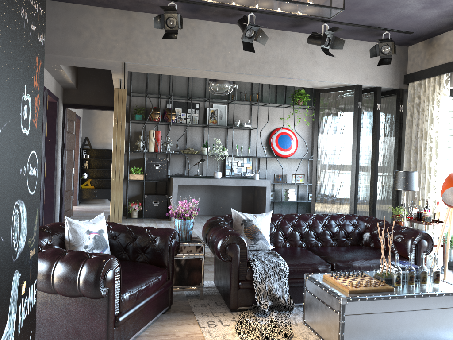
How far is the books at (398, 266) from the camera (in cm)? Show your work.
Opposite edges: (376, 271), (414, 267)
Real size ≈ 36.0 cm
Size in pixels = √((414 − 376)² + (271 − 267)²) = 38 px
Focal length ≈ 390 px
Depth = focal length × real size / size in pixels = 390 × 36.0 / 38 = 369.5 cm
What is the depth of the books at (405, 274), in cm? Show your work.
Opposite edges: (377, 270), (415, 272)
Real size ≈ 35.5 cm
Size in pixels = √((415 − 377)² + (272 − 270)²) = 38 px
Depth = focal length × real size / size in pixels = 390 × 35.5 / 38 = 364.3 cm
